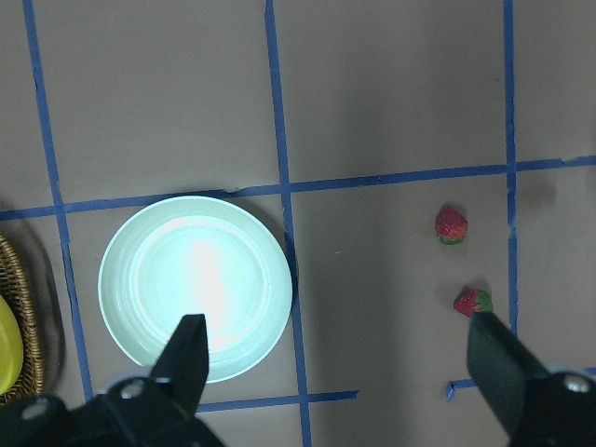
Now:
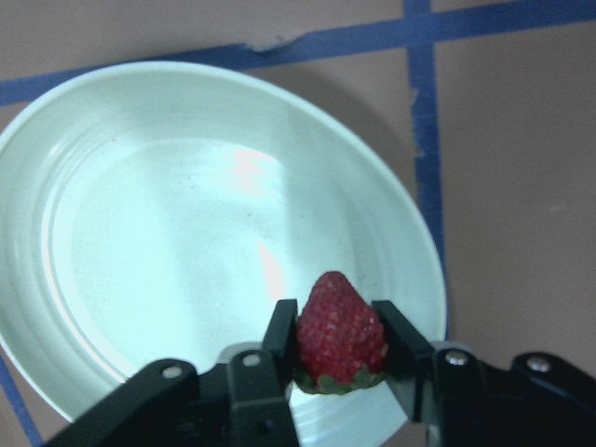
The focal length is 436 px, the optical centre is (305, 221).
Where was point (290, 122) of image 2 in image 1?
[239, 217]
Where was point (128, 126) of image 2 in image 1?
[176, 217]
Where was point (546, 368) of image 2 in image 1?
on the gripper
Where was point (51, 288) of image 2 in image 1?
[127, 287]
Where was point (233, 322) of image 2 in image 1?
[209, 303]
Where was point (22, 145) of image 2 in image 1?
[133, 223]
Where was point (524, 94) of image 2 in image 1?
[322, 211]
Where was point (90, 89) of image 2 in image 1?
[166, 203]
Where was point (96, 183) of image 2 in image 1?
[157, 240]
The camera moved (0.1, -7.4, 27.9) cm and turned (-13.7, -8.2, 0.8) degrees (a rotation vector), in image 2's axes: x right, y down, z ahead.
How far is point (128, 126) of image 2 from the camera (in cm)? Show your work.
In image 1: (176, 217)
Lens distortion: small
Without the rotation = (176, 217) rotated by (13.7, 8.2, -0.8) degrees = (238, 114)
Parallax in x = 238 − 128 = 110 px
Pixels from centre = 238 − 305 = -67 px
Depth = (focal length × move right − pixels from centre × move ahead) / parallax = (436 × 0.1 − (-67) × 27.9) / 110 = (43.6 − (-1869.3)) / 110 = 1912.9 / 110 = 17.4 cm
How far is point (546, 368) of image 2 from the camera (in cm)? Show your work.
In image 1: it moves with the camera, so can't triangulate
Estimated depth ≈ 10.4 cm
